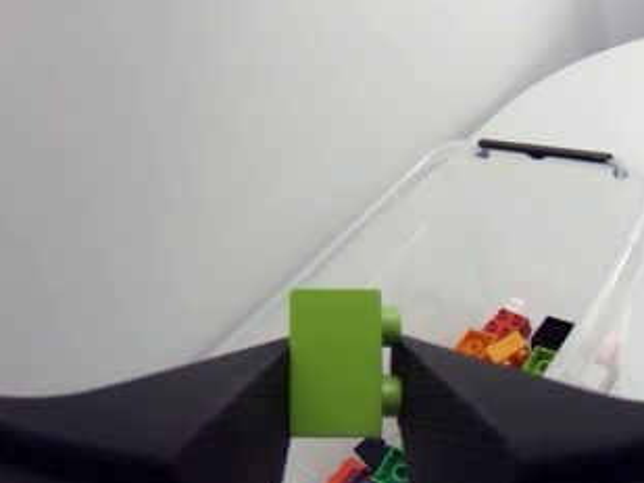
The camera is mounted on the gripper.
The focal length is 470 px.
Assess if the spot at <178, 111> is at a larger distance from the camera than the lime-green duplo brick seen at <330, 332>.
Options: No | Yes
Yes
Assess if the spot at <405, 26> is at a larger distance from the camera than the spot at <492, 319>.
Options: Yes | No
Yes
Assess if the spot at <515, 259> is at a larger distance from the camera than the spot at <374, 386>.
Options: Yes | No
Yes
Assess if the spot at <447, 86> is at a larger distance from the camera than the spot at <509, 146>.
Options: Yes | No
Yes
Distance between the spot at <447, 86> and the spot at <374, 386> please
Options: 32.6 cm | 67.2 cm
67.2 cm
